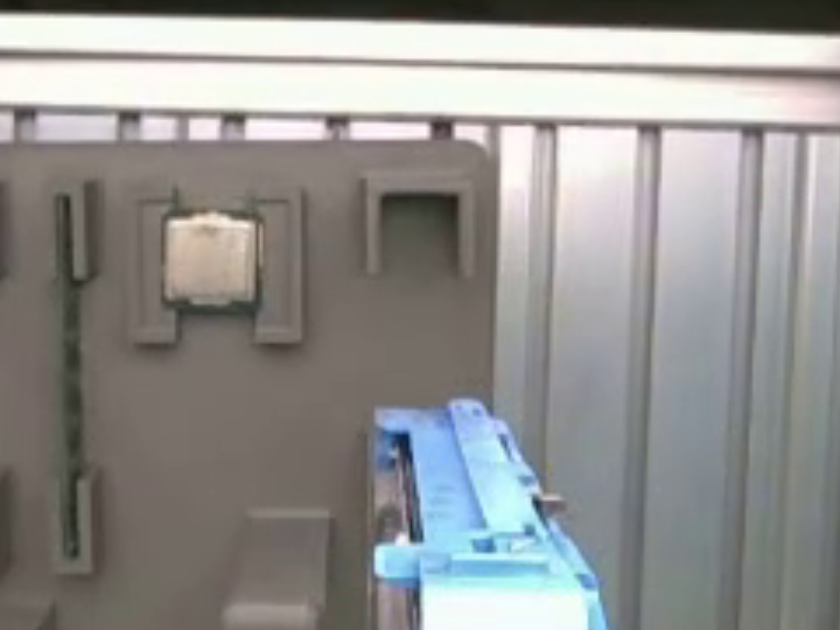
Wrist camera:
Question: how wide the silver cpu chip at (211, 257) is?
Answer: Somewhere near 3.5 cm.

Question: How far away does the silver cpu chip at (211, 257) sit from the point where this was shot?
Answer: Estimated at 51.0 cm.

